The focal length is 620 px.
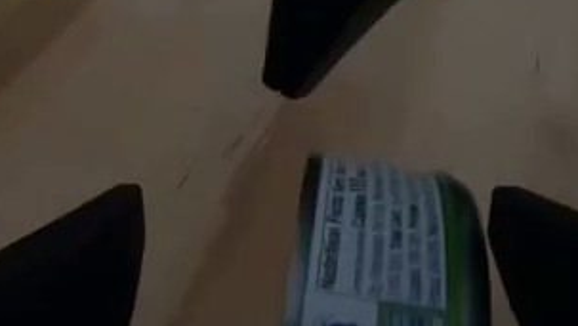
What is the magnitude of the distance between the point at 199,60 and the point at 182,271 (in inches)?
3.85

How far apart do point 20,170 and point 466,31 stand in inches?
7.50

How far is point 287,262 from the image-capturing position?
0.658 feet

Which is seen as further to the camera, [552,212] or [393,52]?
[393,52]

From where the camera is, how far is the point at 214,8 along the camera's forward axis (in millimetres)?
279

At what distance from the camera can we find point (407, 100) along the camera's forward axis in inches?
9.56

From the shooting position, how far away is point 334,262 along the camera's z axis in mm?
106

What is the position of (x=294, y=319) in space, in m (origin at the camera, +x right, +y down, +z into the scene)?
(0.001, 0.025, 0.101)

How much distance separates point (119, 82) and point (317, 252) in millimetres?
168

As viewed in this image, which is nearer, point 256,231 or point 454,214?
point 454,214

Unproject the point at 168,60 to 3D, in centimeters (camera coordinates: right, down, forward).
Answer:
(-5.1, -4.4, 25.8)

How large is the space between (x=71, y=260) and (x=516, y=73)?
216mm

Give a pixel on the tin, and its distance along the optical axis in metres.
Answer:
(390, 302), 0.102 metres

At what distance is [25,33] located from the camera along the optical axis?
0.27 metres

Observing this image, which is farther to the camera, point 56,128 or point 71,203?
point 56,128

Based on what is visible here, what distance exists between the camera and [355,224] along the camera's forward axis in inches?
4.38

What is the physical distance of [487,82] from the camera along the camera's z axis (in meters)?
0.25

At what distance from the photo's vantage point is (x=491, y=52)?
0.851ft
